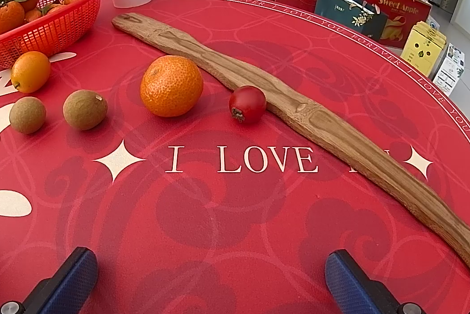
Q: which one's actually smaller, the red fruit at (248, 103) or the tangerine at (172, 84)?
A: red fruit
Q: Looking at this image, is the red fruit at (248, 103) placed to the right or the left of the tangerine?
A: right
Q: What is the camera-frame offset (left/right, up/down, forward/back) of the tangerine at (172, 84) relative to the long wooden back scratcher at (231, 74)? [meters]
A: left 0.035 / down 0.019 / back 0.036
